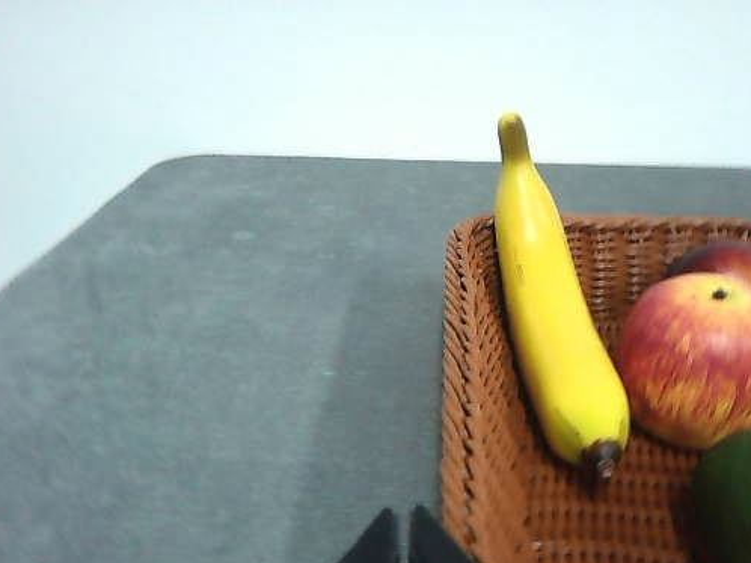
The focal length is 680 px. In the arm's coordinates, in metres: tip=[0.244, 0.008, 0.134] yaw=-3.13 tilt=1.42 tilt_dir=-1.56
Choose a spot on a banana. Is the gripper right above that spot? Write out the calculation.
Banana: pixel (558, 317)
Where the gripper would land: below the picture
Error right in the picture ≈ 0.072 m
Error up in the picture ≈ 0.196 m
Picture right, in the arm's axes = (cos(yaw), sin(yaw)) = (cos(-3.13), sin(-3.13)) = (-1.000, -0.012)
Picture up, in the arm's axes = (-sin(yaw), cos(yaw)) = (0.012, -1.000)
Move = error right × picture right + error up × picture up = 0.072 × (-1.000, -0.012) + 0.196 × (0.012, -1.000) = (-0.070, -0.197) m
New position = tip + move = (0.244, 0.008) + (-0.070, -0.197) = (0.174, -0.189) m
Distance to move = √((-0.070)² + (-0.197)²) = 0.209 m
Lined up (within 0.02 m)? 0.209 ≥ 0.02, so no
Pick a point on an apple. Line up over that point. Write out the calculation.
Apple: pixel (706, 361)
Where the gripper would land: below the picture
Error right in the picture ≈ 0.122 m
Error up in the picture ≈ 0.150 m
Picture right, in the arm's axes = (cos(yaw), sin(yaw)) = (cos(-3.13), sin(-3.13)) = (-1.000, -0.012)
Picture up, in the arm's axes = (-sin(yaw), cos(yaw)) = (0.012, -1.000)
Move = error right × picture right + error up × picture up = 0.122 × (-1.000, -0.012) + 0.150 × (0.012, -1.000) = (-0.120, -0.151) m
New position = tip + move = (0.244, 0.008) + (-0.120, -0.151) = (0.124, -0.143) m
Distance to move = √((-0.120)² + (-0.151)²) = 0.193 m
Lined up already (within 0.02 m)? 0.193 ≥ 0.02, so no
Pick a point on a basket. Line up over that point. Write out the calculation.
Basket: pixel (472, 455)
Where the gripper would land: below the picture
Error right in the picture ≈ 0.023 m
Error up in the picture ≈ 0.090 m
Picture right, in the arm's axes = (cos(yaw), sin(yaw)) = (cos(-3.13), sin(-3.13)) = (-1.000, -0.012)
Picture up, in the arm's axes = (-sin(yaw), cos(yaw)) = (0.012, -1.000)
Move = error right × picture right + error up × picture up = 0.023 × (-1.000, -0.012) + 0.090 × (0.012, -1.000) = (-0.022, -0.090) m
New position = tip + move = (0.244, 0.008) + (-0.022, -0.090) = (0.222, -0.082) m
Distance to move = √((-0.022)² + (-0.090)²) = 0.093 m
Lined up already (within 0.02 m)? 0.093 ≥ 0.02, so no
